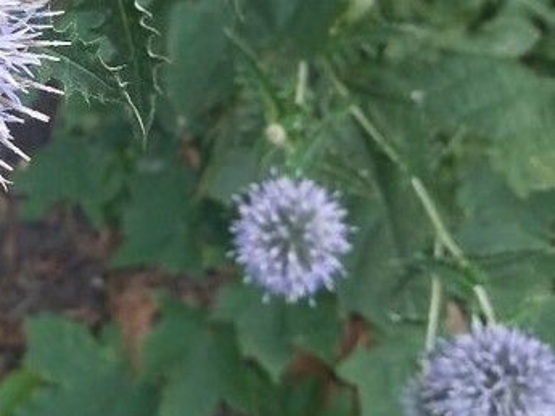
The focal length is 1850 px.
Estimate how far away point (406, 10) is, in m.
0.674
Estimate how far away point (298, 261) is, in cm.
58.6
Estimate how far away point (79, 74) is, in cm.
46.8
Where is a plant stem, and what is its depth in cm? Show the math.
Position in the image: (427, 208)
Opposite edges: (356, 103), (494, 322)
Size in the image = √((494 - 356)² + (322 - 103)²) = 259 px
Actual size ≈ 8.1 cm
Depth = focal length · actual size / size in the image = 1850 · 8.1 / 259 = 57.9 cm
